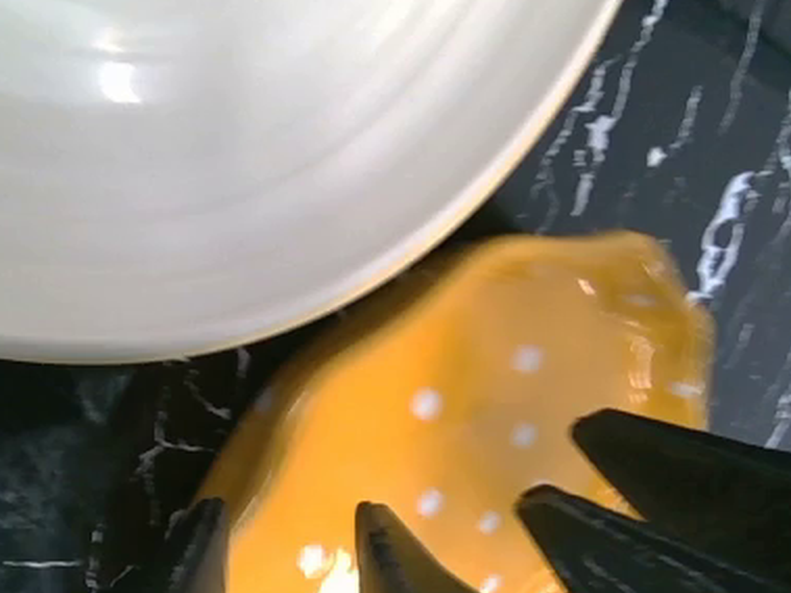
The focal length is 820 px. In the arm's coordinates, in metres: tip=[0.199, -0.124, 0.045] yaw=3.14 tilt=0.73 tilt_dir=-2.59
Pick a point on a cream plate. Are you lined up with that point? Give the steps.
Cream plate: at (24, 130)
Where the gripper would land if lowered straight down: (193, 431)
Gap right in the picture ~ -0.032 m
Gap up in the picture ~ 0.068 m
Picture right, in the arm's axes = (cos(yaw), sin(yaw)) = (cos(3.14), sin(3.14)) = (-1.000, 0.002)
Picture up, in the arm's axes = (-sin(yaw), cos(yaw)) = (-0.002, -1.000)
Move = gap right * picture right + gap up * picture up = -0.032 * (-1.000, 0.002) + 0.068 * (-0.002, -1.000) = (0.032, -0.068) m
New position = tip + move = (0.199, -0.124) + (0.032, -0.068) = (0.231, -0.192) m
Distance to move = sqrt(0.032**2 + (-0.068)**2) = 0.075 m
Lined up (within 0.02 m)? 0.075 >= 0.02, so no
